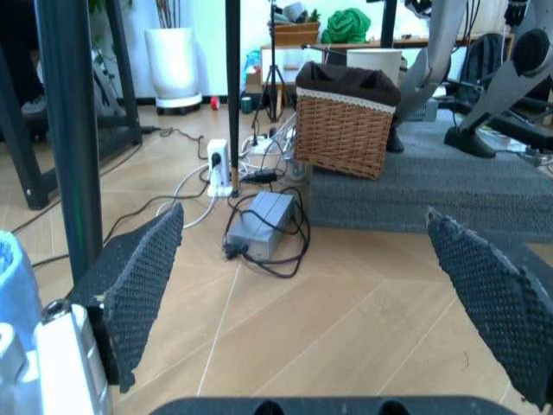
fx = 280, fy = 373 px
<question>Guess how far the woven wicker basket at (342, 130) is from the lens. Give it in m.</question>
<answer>0.878 meters.</answer>
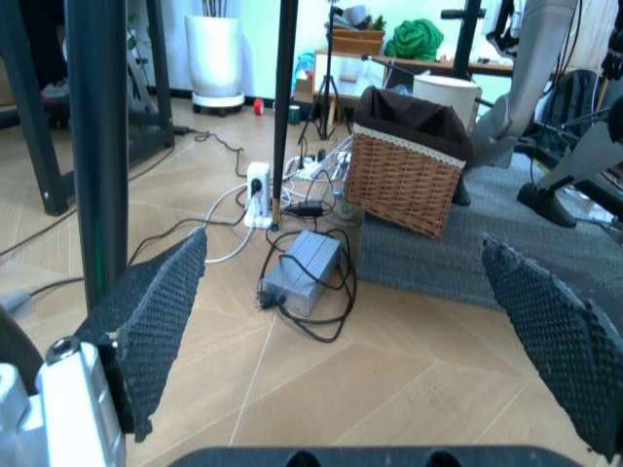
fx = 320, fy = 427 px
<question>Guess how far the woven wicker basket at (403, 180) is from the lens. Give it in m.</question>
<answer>0.866 meters.</answer>
